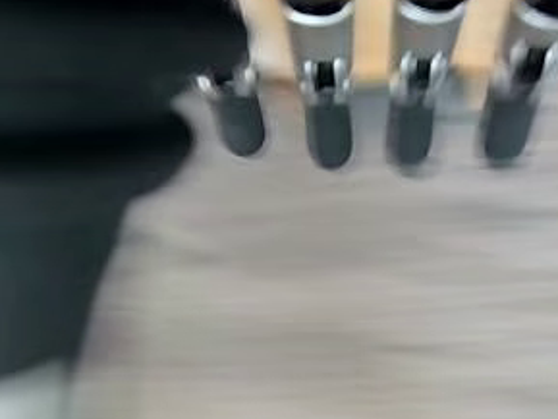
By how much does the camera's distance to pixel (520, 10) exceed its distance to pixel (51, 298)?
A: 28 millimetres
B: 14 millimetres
A
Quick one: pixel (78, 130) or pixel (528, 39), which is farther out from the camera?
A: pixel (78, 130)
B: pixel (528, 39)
B
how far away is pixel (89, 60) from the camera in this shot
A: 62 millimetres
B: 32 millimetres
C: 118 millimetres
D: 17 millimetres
A
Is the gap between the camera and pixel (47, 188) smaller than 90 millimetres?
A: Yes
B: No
A
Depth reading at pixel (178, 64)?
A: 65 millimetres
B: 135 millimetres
A
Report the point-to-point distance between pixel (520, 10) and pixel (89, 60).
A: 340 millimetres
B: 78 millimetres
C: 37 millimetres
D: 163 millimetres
B
